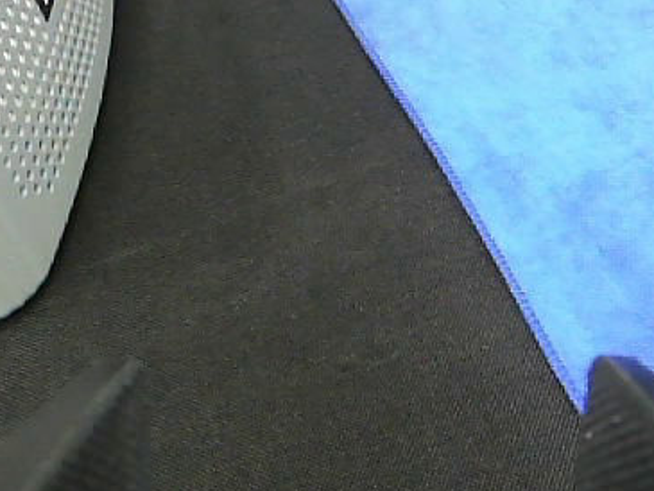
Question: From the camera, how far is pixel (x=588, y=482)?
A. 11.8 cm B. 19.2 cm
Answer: A.

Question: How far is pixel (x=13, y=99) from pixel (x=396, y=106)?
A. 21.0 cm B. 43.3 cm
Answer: A.

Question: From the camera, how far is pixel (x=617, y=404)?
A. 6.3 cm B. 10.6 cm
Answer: B.

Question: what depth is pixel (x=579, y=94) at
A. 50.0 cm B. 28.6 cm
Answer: A.

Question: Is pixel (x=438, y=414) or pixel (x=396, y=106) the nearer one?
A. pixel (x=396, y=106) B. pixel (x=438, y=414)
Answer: B.

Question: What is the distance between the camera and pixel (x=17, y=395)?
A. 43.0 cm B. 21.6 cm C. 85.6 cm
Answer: A.

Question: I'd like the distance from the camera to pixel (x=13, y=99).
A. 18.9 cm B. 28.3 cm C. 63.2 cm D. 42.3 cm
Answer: D.

